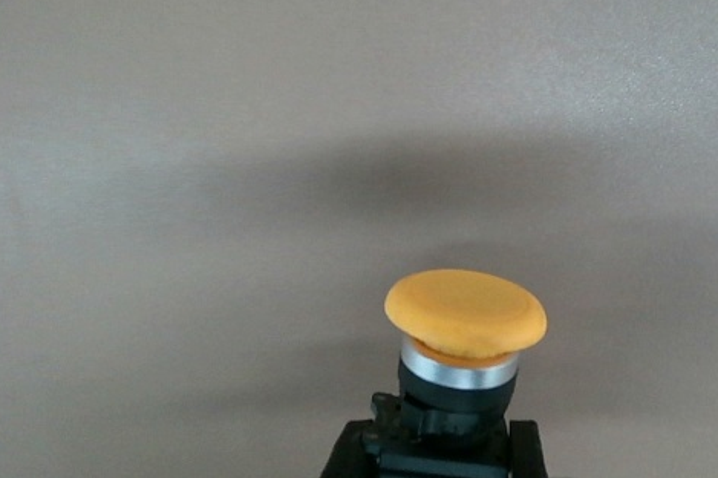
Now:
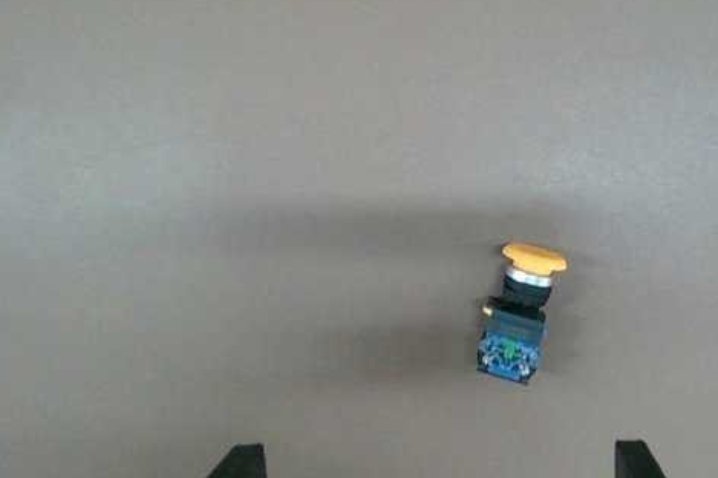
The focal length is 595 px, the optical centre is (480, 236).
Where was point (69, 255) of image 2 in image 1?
out of view
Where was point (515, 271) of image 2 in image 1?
moved
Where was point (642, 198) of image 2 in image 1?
[655, 116]
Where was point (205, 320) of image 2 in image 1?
[11, 411]
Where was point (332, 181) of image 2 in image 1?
[150, 168]
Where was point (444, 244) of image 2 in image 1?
[344, 242]
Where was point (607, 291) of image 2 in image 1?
[617, 280]
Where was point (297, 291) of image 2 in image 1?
[136, 348]
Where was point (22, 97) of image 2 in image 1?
out of view
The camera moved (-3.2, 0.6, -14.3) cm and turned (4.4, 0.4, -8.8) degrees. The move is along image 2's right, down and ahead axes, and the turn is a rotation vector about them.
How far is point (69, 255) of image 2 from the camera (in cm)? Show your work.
Match in image 1: out of view, so can't triangulate
Estimated depth ≈ 39.2 cm
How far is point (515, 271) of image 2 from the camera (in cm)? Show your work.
Match in image 1: it moved, so can't triangulate
Estimated depth ≈ 33.8 cm
